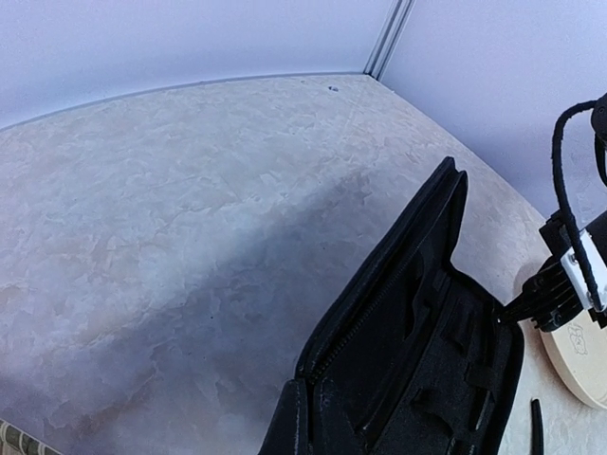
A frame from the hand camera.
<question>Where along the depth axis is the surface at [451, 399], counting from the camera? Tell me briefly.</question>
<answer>The surface at [451, 399] lies at roughly 7.9 in from the camera.</answer>
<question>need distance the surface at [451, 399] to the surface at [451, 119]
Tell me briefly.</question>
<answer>distance from the surface at [451, 399] to the surface at [451, 119] is roughly 22.3 in</answer>
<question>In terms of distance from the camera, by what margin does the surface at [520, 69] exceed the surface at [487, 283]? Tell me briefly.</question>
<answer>Measured from the camera, the surface at [520, 69] sits behind the surface at [487, 283] by 6.2 in.</answer>
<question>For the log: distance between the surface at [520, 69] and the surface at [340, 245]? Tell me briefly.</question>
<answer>The surface at [340, 245] lies at a distance from the surface at [520, 69] of about 19.6 in.</answer>
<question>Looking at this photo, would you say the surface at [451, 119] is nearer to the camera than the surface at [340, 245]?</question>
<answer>no</answer>
